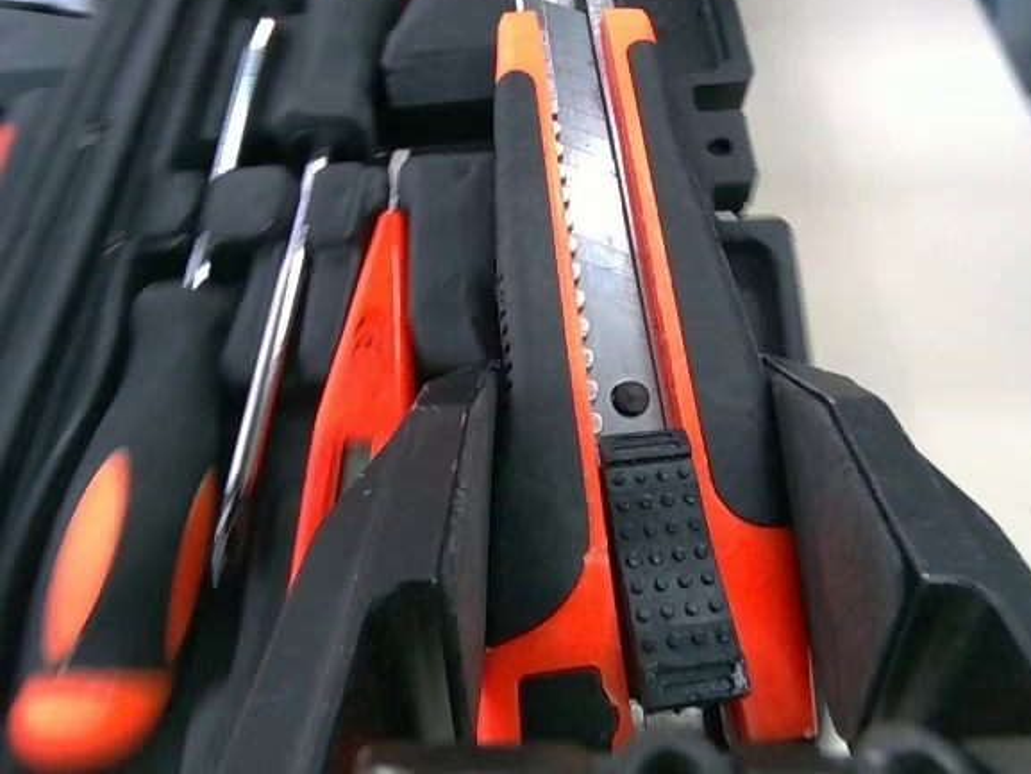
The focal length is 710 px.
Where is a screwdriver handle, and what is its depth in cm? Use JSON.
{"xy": [125, 560], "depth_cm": 11.6}
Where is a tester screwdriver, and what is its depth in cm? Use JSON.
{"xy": [324, 120], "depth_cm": 15.9}
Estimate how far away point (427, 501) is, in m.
0.07
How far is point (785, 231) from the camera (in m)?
0.12
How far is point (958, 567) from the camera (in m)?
0.06
